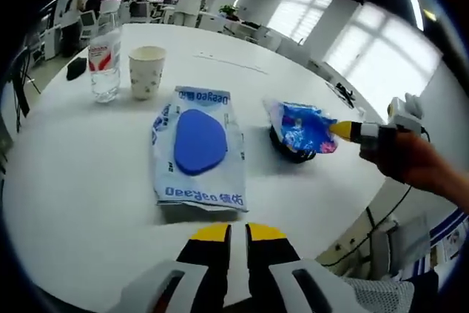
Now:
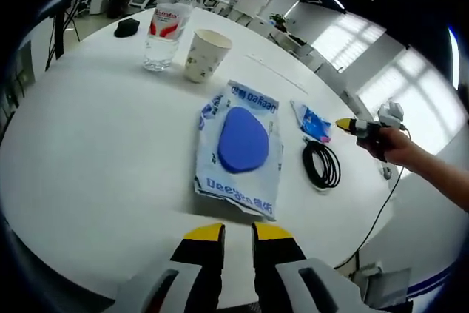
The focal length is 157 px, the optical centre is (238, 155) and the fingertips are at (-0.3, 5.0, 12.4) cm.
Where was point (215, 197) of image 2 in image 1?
[174, 203]
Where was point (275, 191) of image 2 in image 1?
[242, 181]
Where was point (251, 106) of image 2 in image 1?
[201, 104]
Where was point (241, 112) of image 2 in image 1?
[192, 114]
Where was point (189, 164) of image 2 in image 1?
[150, 179]
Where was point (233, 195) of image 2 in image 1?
[193, 197]
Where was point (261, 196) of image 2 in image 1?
[228, 190]
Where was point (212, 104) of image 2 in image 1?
[162, 116]
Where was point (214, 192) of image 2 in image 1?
[173, 199]
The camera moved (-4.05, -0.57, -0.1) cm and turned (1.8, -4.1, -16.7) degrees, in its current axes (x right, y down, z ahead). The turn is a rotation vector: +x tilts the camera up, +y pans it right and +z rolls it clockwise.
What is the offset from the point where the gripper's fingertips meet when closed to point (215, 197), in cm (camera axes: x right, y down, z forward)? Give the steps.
Match in image 1: (174, 203)
Lens distortion: too large to triangulate
Depth ~ 13.4 cm
Right of the camera = (x - centre x) * depth / focal length = (215 - 238) * 13.4 / 157 = -2.0 cm
Down from the camera = (y - centre y) * depth / focal length = (197 - 155) * 13.4 / 157 = 3.6 cm
From the fingertips = (right, down, depth) - fingertips = (-2.0, 3.6, 13.4) - (-0.3, 5.0, 12.4) = (-1.7, -1.4, 1.0) cm
Between the fingers? maybe
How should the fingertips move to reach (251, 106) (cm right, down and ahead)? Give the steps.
Match in image 1: (201, 104)
Lens distortion: too large to triangulate
Depth ~ 26.5 cm
Right of the camera ~ 2.2 cm
Down from the camera ~ -8.6 cm
From the fingertips = (right, down, depth) - fingertips = (2.2, -8.6, 26.5) - (-0.3, 5.0, 12.4) = (2.5, -13.6, 14.1) cm
Between the fingers? no
